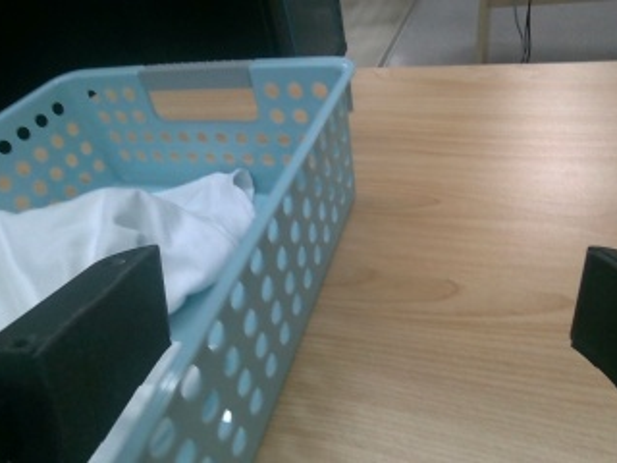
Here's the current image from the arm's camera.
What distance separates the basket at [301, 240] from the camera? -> 7.0 inches
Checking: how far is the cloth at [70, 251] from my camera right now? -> 7.9 inches
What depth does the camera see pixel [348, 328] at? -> 7.8 inches
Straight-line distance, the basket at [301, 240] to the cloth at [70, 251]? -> 4.3 inches
